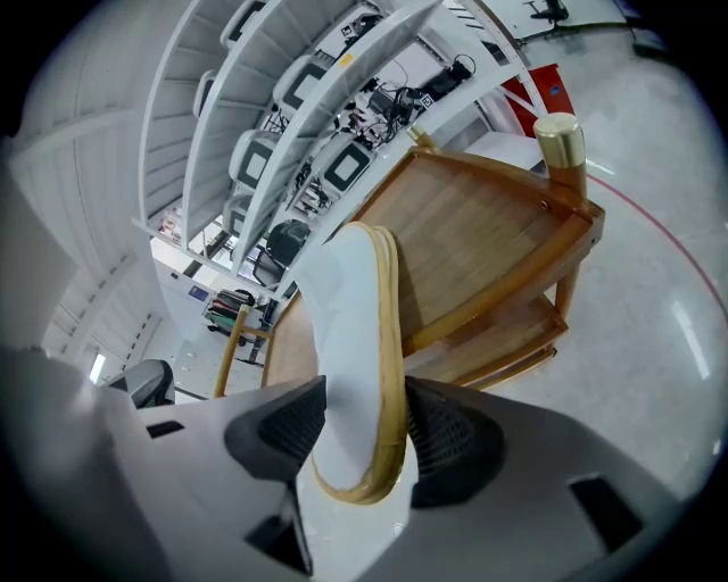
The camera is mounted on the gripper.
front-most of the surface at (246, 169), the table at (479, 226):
The table at (479, 226).
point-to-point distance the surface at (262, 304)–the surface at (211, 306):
133.6 cm.
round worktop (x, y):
Not in view.
